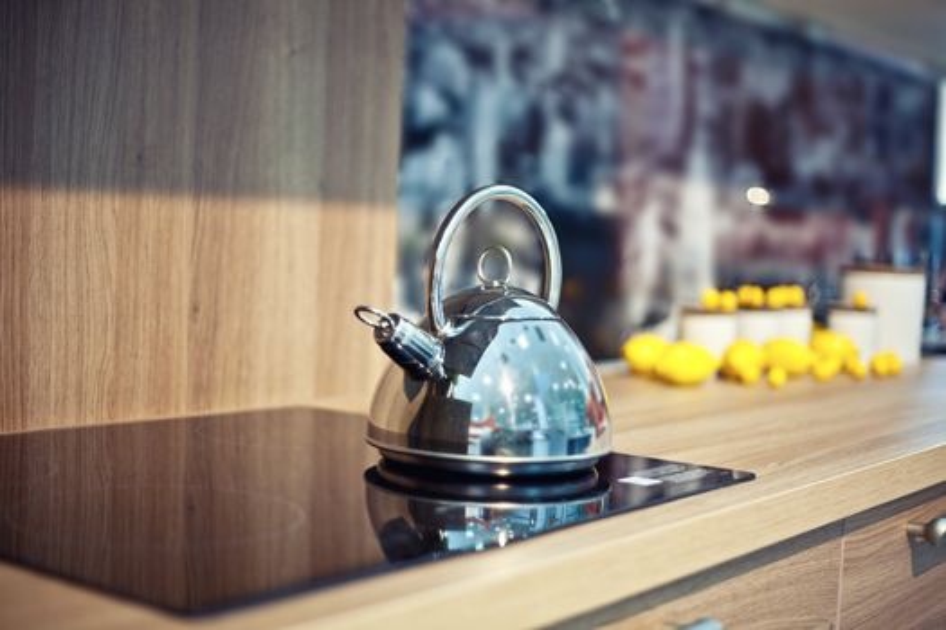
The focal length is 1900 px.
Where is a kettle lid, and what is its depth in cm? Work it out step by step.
Pixel: (496, 296)
Edge pixels: (447, 297), (550, 305)
Size in pixels = √((550 − 447)² + (305 − 297)²) = 103 px
Physical size ≈ 9.3 cm
Distance = focal length × physical size / size in pixels = 1900 × 9.3 / 103 = 171.6 cm
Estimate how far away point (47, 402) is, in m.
1.829
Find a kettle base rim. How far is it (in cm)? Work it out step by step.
Pixel: (487, 461)
Edge pixels: (366, 440), (604, 456)
Size in pixels = √((604 − 366)² + (456 − 440)²) = 239 px
Physical size ≈ 20.6 cm
Distance = focal length × physical size / size in pixels = 1900 × 20.6 / 239 = 163.8 cm
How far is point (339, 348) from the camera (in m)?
2.151
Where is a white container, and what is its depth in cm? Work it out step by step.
Pixel: (892, 305)
Edge pixels: (871, 265), (918, 360)
Size in pixels = √((918 − 871)² + (360 − 265)²) = 106 px
Physical size ≈ 16.6 cm
Distance = focal length × physical size / size in pixels = 1900 × 16.6 / 106 = 297.5 cm
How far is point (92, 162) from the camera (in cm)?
185.0
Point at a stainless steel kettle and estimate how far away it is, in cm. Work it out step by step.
Pixel: (489, 369)
Edge pixels: (467, 197), (503, 474)
Size in pixels = √((503 − 467)² + (474 − 197)²) = 279 px
Physical size ≈ 24.5 cm
Distance = focal length × physical size / size in pixels = 1900 × 24.5 / 279 = 166.8 cm
